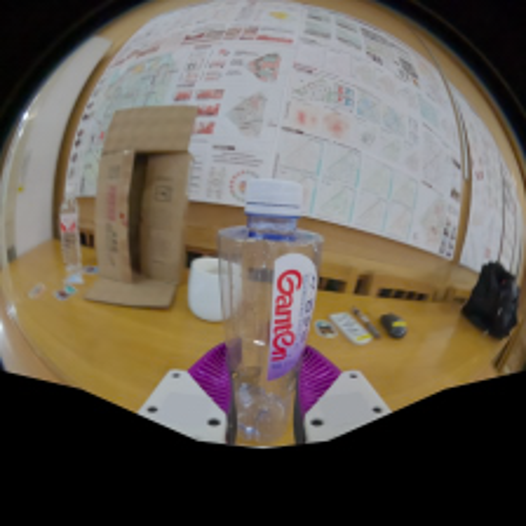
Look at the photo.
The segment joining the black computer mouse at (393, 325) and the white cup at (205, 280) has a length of 41.7 centimetres.
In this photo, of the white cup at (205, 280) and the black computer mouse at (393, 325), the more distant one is the black computer mouse.
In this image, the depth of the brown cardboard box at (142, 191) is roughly 38.4 centimetres.
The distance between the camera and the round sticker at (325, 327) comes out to 40.3 centimetres.
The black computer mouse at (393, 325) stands 3.5 centimetres high.
